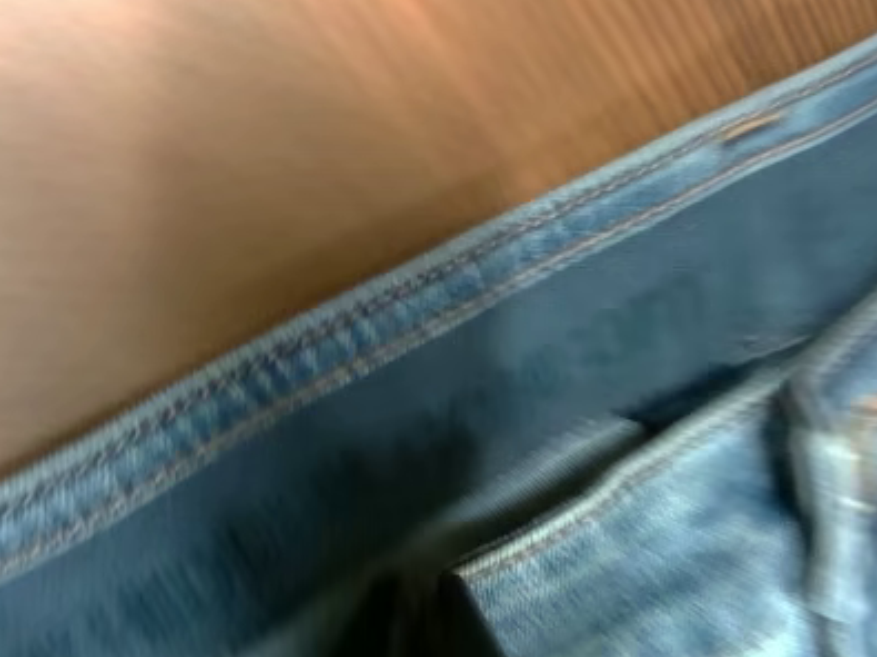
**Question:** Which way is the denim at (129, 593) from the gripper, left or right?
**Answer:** left

